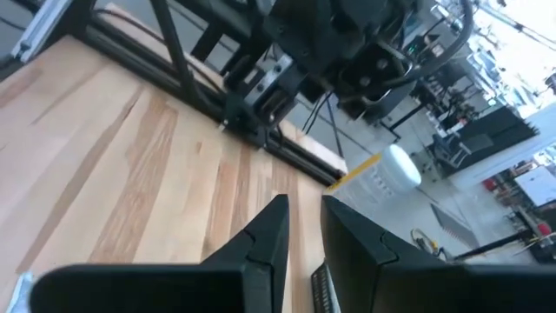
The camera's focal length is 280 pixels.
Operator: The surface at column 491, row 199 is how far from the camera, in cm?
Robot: 470.0 centimeters.
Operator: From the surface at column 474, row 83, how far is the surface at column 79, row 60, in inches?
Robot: Roughly 200.9 inches.
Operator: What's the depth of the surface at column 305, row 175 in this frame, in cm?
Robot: Maybe 73.0 centimeters.
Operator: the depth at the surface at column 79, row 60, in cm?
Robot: About 46.2 centimeters.
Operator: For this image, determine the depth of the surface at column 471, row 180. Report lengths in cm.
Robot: About 475.8 centimeters from the camera.
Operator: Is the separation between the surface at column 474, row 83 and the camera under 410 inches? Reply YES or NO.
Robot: YES
